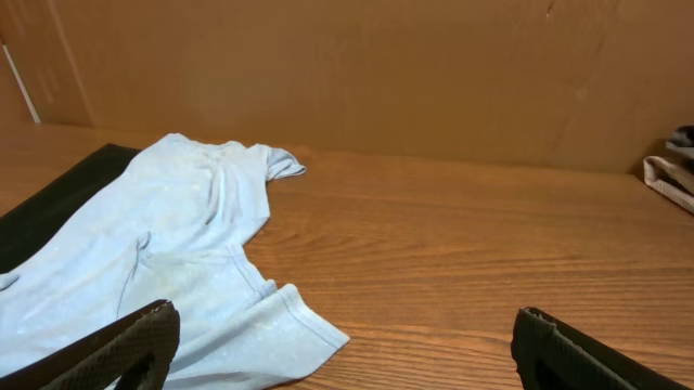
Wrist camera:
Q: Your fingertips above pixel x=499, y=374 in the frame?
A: Yes.
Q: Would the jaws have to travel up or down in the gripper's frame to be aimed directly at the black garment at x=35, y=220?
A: Move down.
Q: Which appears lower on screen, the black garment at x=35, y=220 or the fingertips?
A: In the 2D image, the fingertips appear lower than the black garment at x=35, y=220.
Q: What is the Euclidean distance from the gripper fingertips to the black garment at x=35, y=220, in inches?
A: Around 16.6 inches, I'd say.
